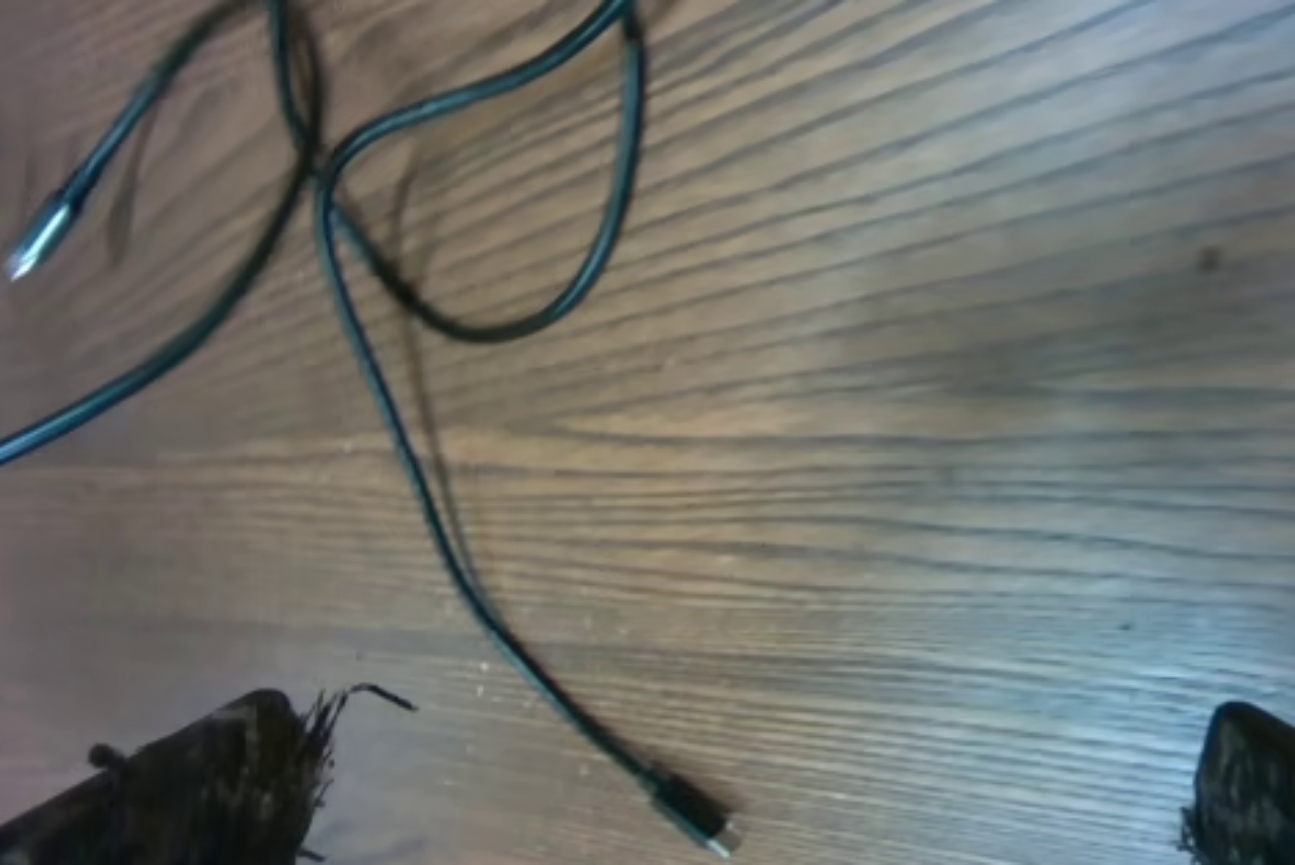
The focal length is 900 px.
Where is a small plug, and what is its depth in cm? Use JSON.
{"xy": [686, 805], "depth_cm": 27.8}
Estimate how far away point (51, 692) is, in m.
0.451
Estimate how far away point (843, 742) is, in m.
0.251
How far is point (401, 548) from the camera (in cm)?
30.7
